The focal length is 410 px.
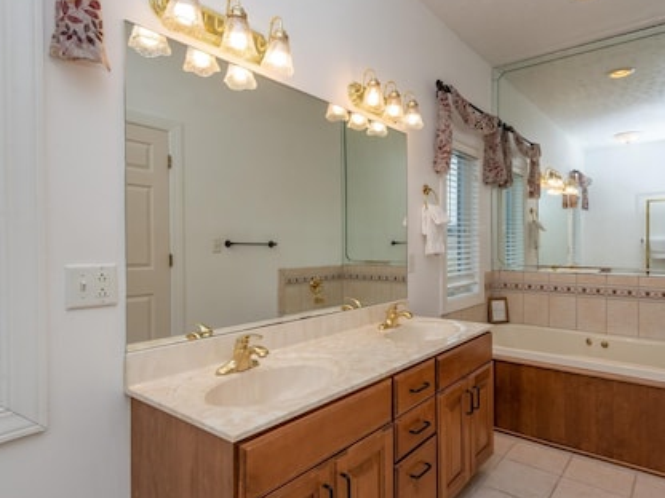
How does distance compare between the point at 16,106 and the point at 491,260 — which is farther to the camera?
the point at 491,260

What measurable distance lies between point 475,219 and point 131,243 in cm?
255

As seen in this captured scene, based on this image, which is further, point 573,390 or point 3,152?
point 573,390

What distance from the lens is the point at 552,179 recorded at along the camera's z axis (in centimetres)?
339

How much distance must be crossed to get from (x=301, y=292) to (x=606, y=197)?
8.96 feet

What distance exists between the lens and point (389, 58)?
238 centimetres

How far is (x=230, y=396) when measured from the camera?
4.59 feet

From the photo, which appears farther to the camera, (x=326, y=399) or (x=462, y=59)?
(x=462, y=59)

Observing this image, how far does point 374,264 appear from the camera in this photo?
7.46ft

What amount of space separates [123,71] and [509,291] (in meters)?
3.11

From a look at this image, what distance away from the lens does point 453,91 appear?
2.73 meters

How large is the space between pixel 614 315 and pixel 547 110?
71.5 inches

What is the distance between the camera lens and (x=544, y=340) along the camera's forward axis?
319cm

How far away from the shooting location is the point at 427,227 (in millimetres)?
2578

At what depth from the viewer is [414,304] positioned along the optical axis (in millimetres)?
2532

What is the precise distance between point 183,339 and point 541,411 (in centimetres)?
222

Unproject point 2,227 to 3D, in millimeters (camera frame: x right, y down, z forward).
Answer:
(-808, -49, 1149)

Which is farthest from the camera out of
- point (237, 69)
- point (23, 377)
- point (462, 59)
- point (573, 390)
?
point (462, 59)

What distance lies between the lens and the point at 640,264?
2.86 m

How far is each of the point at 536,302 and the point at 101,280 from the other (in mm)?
3116

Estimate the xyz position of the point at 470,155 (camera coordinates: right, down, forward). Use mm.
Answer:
(1097, -723, 3133)

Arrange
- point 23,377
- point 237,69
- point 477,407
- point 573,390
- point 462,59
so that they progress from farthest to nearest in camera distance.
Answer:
point 462,59 > point 573,390 > point 477,407 > point 237,69 > point 23,377

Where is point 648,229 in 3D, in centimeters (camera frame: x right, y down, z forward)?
(241, -15, 285)
